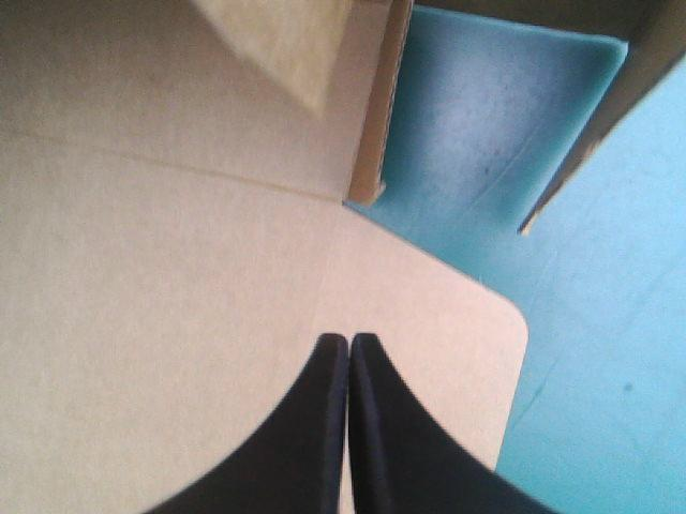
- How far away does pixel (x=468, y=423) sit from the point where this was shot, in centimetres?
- Close to 25.0 centimetres.
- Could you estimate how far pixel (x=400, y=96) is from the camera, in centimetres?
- The camera is 25.1 centimetres from pixel (x=400, y=96).
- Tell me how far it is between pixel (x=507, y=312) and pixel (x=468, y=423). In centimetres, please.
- It comes to 5.6 centimetres.
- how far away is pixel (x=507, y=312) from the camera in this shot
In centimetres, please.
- I'd say 24.5 centimetres.
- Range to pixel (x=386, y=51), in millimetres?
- Its depth is about 250 millimetres.
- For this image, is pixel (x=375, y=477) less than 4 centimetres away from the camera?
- No.
